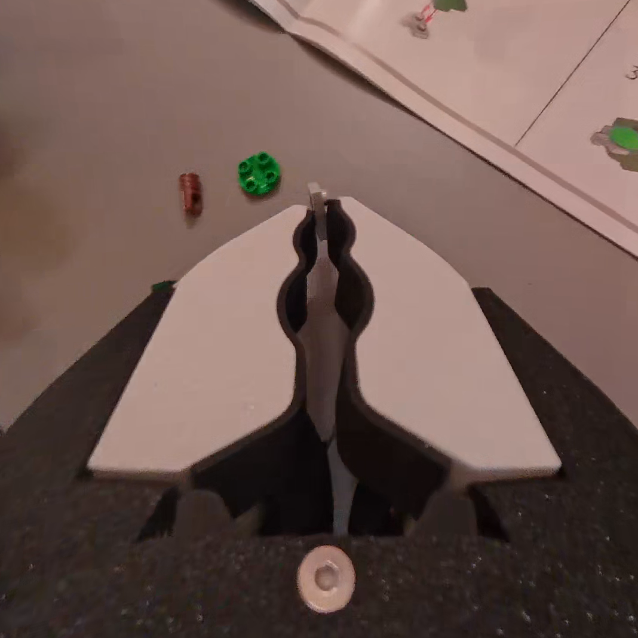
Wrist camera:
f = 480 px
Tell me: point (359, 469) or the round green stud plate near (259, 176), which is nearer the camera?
point (359, 469)

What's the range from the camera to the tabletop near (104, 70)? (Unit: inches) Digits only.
7.5

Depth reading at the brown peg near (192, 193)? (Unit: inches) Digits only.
6.8

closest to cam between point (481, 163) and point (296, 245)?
point (296, 245)

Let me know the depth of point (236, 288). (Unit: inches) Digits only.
3.7

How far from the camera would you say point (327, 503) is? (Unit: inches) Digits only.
6.4

